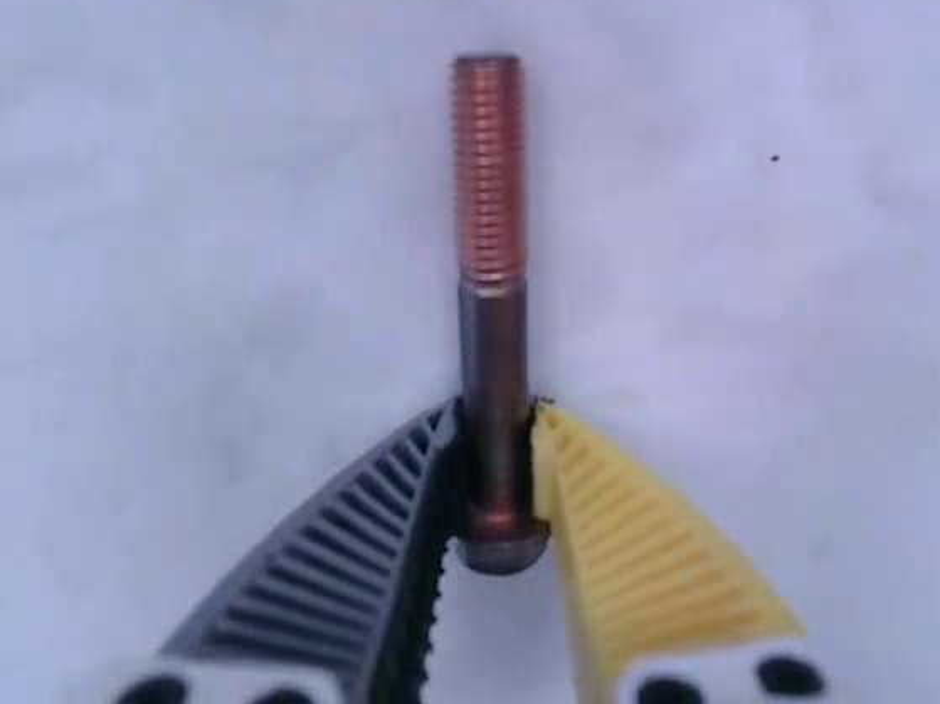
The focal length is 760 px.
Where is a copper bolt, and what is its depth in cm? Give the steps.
Location: (501, 540)
Edge pixels: (495, 55), (505, 573)
Apparent span = √((505 - 495)² + (573 - 55)²) = 518 px
Physical span ≈ 7.7 cm
Depth = focal length × physical span / apparent span = 760 × 7.7 / 518 = 11.3 cm
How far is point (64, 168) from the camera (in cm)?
10.1
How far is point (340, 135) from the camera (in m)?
0.102
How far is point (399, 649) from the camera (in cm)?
8.4
